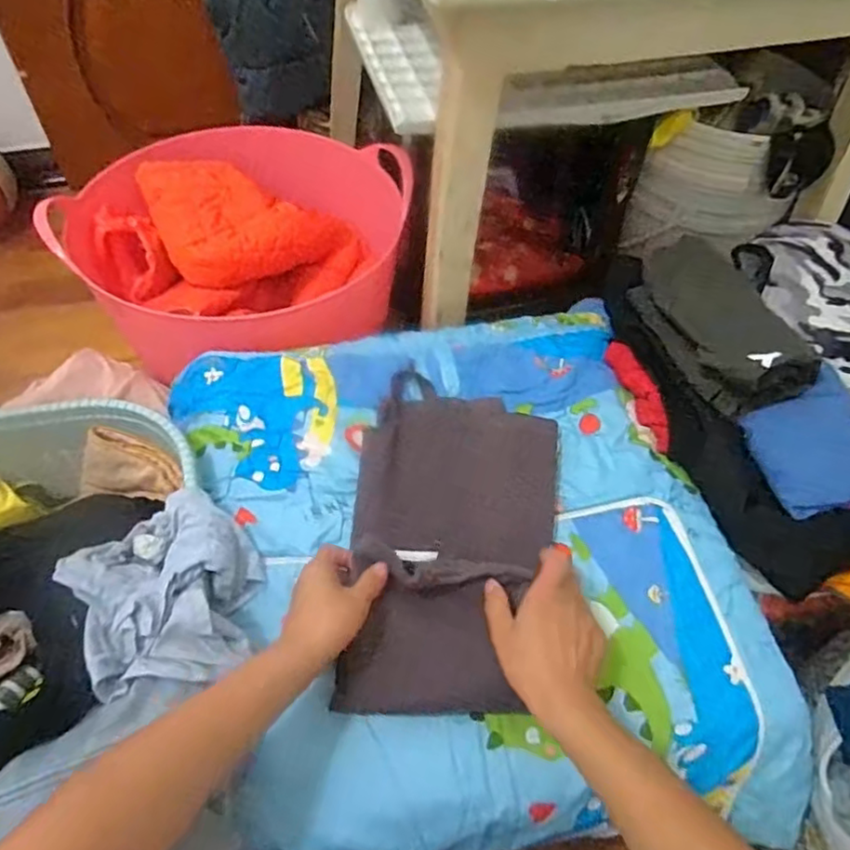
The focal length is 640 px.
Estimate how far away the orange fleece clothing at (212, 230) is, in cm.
92.6
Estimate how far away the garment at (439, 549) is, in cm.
61.0
